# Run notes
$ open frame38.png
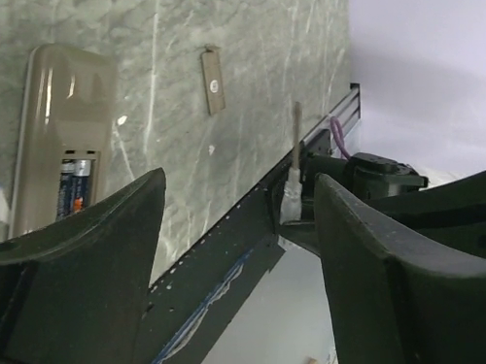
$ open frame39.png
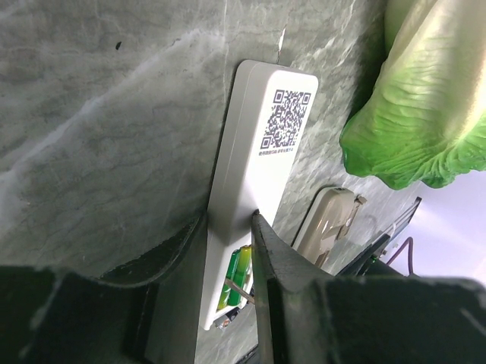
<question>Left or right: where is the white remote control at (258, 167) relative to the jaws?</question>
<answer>right</answer>
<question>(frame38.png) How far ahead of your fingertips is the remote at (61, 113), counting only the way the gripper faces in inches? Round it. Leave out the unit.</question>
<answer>2</answer>
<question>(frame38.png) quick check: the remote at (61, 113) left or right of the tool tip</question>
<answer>left</answer>
